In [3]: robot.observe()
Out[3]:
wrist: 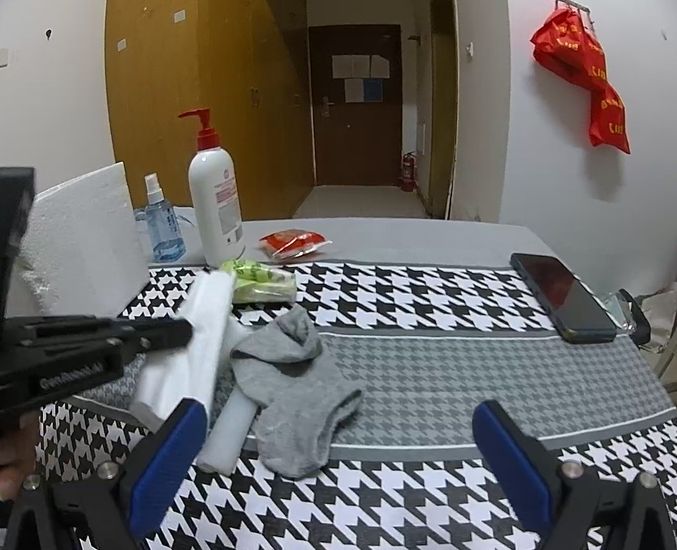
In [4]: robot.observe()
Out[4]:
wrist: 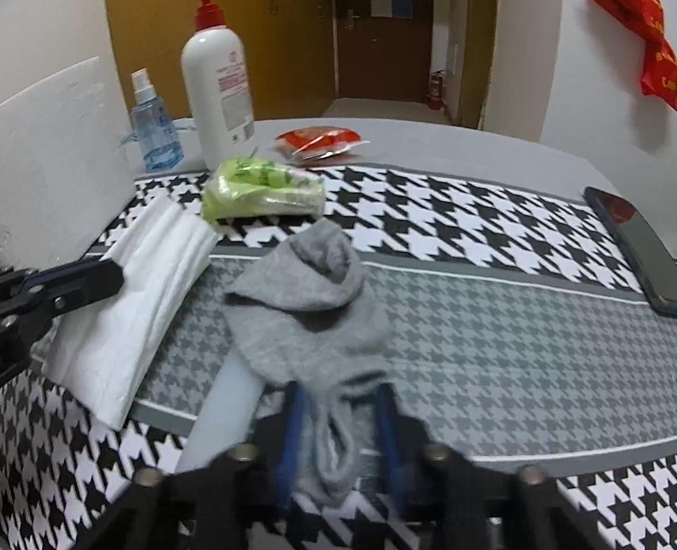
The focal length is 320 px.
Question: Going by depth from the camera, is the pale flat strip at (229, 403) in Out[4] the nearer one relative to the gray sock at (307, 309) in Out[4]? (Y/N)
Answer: Y

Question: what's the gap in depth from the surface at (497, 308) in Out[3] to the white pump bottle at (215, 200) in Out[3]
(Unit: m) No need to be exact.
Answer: ~0.06 m

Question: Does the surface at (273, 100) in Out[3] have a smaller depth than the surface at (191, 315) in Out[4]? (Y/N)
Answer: N

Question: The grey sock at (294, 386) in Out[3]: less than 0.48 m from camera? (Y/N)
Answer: Y

